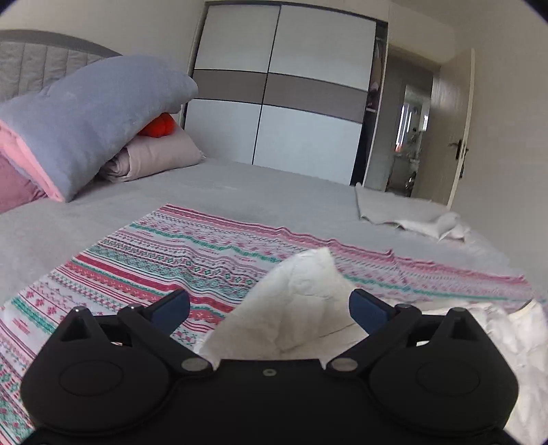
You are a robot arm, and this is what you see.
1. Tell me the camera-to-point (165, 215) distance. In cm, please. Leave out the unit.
57
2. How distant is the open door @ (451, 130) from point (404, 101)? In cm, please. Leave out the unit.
200
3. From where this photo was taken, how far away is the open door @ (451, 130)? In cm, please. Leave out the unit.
176
